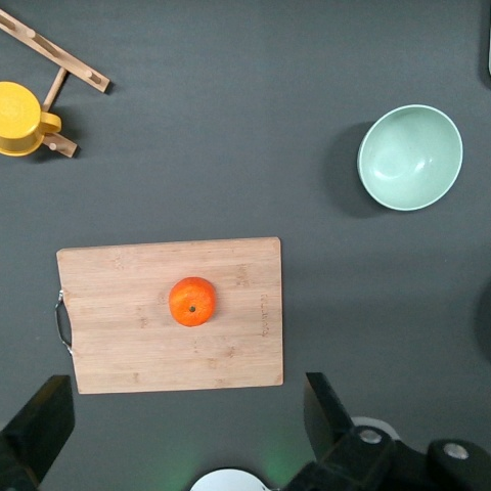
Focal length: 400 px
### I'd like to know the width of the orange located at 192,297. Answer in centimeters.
6.4 cm

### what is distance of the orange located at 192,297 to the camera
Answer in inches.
21.4 in

